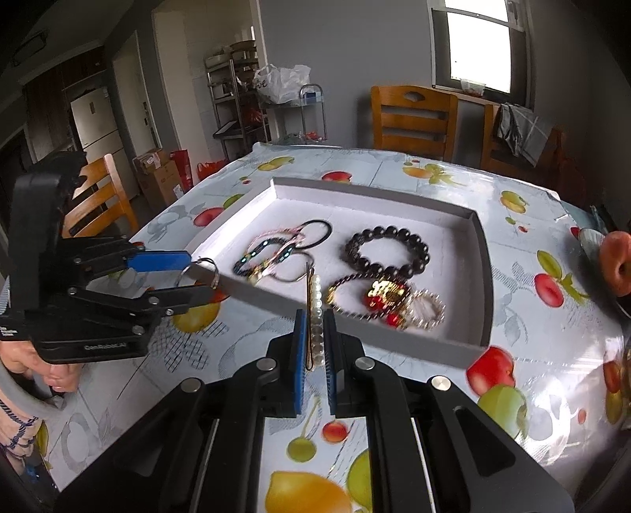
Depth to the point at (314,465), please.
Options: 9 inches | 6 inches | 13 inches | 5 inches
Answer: 5 inches
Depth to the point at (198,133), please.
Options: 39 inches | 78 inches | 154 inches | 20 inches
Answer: 78 inches
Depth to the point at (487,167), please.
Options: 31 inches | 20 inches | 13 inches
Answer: 31 inches
